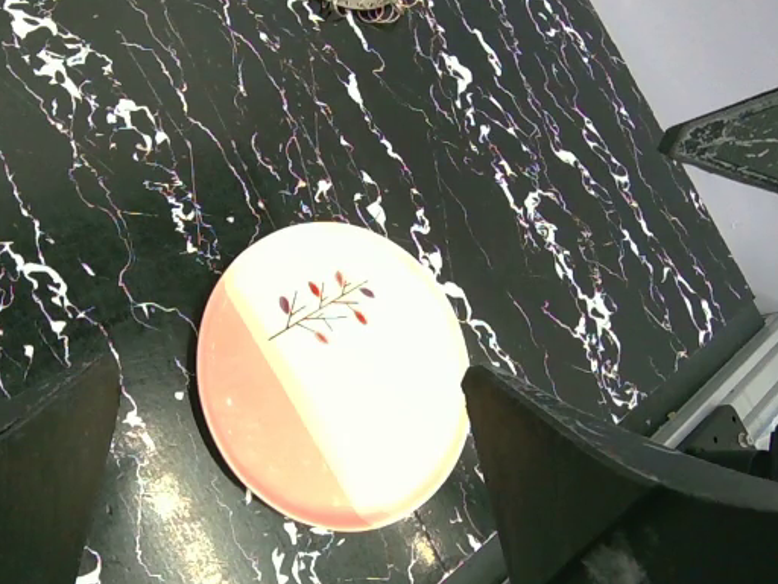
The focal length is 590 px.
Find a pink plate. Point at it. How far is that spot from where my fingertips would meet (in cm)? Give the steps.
Where the fingertips would meet: pixel (295, 370), depth ≈ 14.9 cm
Pink plate: pixel (333, 362), depth ≈ 40.7 cm
Ahead = object depth − fingertip depth = 40.7 − 14.9 = 25.8 cm
Right of the fingertips ≈ 2.3 cm
Down from the fingertips ≈ 2.8 cm
Distance = √(ahead² + right² + down²) = √(25.8² + 2.3² + 2.8²) = 26.1 cm
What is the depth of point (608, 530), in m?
0.078
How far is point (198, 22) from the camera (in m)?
0.446
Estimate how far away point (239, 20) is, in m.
0.462
